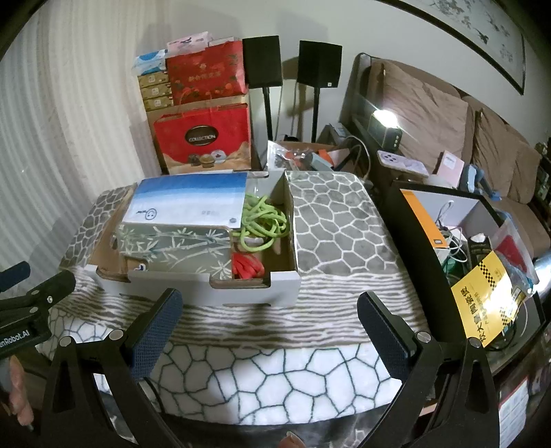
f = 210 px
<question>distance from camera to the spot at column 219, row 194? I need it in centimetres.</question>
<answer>25.6 cm</answer>
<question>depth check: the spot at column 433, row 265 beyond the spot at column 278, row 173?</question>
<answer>no</answer>
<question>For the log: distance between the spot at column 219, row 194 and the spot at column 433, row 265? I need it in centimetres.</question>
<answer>27.9 cm</answer>
